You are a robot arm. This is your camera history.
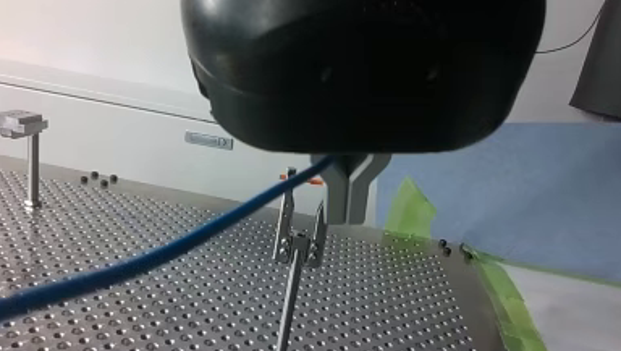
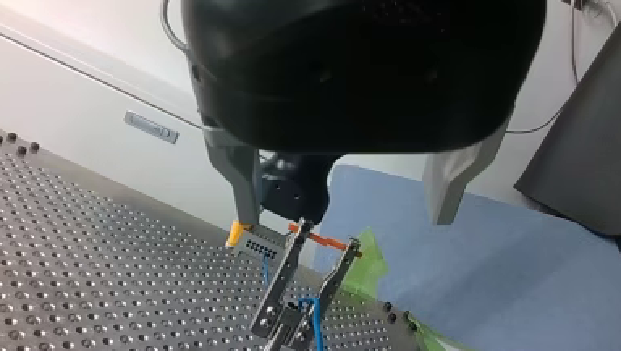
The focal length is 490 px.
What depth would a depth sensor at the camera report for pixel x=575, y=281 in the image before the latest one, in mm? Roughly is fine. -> It's roughly 686 mm from the lens.
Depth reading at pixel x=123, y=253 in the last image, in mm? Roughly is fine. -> The camera is 472 mm from pixel x=123, y=253 in the last image.
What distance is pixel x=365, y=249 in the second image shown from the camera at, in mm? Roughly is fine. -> Close to 675 mm.
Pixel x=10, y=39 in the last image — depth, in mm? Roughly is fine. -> Approximately 1042 mm.
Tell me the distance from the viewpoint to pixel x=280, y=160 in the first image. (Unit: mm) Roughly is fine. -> Estimated at 1190 mm.
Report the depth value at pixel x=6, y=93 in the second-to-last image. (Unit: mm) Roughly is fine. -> It's 1216 mm away.
